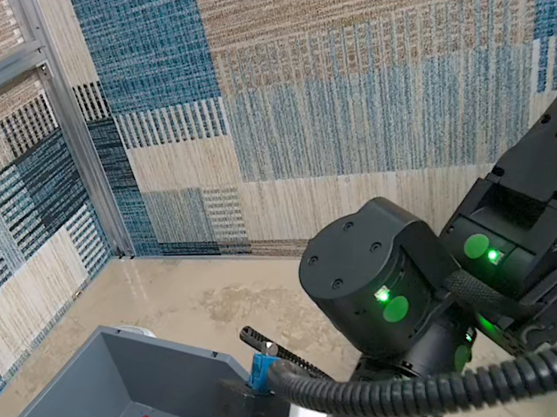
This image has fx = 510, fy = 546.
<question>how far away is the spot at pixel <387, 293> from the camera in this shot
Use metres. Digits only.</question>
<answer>0.280</answer>
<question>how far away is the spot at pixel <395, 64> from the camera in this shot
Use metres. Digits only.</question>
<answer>0.707</answer>
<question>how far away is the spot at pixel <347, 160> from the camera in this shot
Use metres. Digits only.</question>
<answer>0.791</answer>
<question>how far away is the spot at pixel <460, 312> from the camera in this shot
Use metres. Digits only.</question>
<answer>0.321</answer>
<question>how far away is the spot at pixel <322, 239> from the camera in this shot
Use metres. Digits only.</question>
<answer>0.317</answer>
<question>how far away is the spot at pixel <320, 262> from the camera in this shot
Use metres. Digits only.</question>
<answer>0.307</answer>
